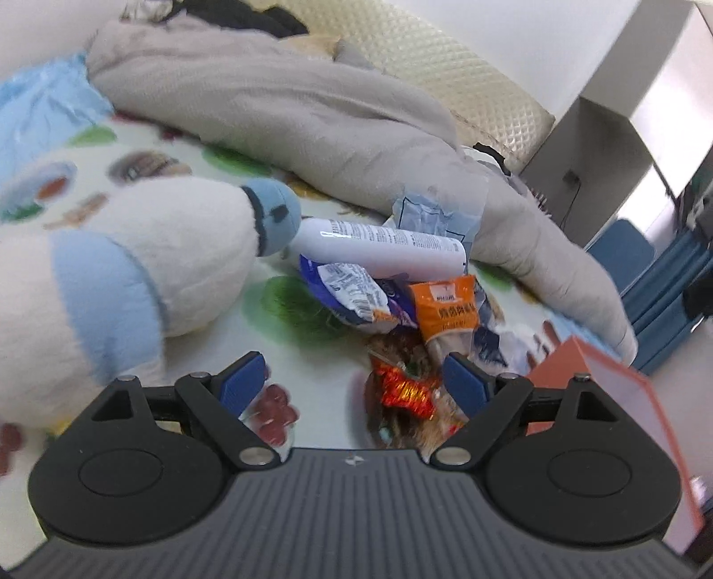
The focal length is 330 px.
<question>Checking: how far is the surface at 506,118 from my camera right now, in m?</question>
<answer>The camera is 1.545 metres from the surface at 506,118.</answer>
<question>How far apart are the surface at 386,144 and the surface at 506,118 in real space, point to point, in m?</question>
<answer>Approximately 1.472 metres.</answer>
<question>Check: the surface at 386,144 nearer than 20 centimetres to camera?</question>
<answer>No.</answer>
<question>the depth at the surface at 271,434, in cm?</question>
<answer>Around 20.7 centimetres.</answer>
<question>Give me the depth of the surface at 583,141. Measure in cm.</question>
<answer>158.1 centimetres.</answer>
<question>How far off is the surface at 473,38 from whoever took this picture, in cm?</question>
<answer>134.0 centimetres from the camera.</answer>
